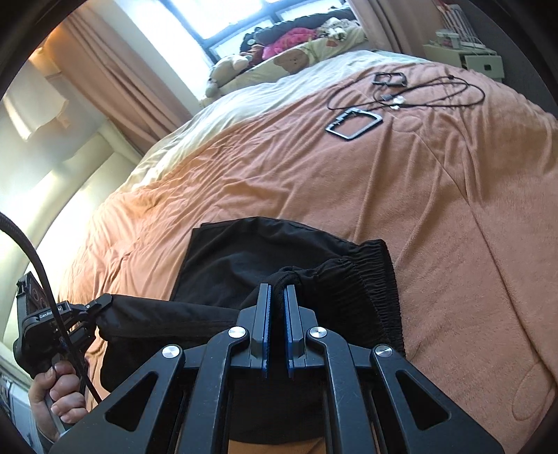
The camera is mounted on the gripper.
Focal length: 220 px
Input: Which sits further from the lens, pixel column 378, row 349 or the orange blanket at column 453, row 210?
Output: The orange blanket at column 453, row 210, I'd say.
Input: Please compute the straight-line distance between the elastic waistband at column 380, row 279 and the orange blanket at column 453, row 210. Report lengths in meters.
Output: About 0.110 m.
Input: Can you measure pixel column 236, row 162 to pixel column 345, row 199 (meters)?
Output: Looks like 0.321 m.
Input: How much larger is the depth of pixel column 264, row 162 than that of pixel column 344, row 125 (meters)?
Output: That's about 0.063 m.
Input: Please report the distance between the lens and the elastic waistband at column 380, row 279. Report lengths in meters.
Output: Maybe 0.155 m.
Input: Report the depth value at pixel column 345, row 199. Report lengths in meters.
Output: Pixel column 345, row 199 sits about 0.241 m away.
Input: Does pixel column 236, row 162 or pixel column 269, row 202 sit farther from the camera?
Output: Pixel column 236, row 162 is more distant.
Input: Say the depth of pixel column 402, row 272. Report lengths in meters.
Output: Pixel column 402, row 272 sits about 0.162 m away.
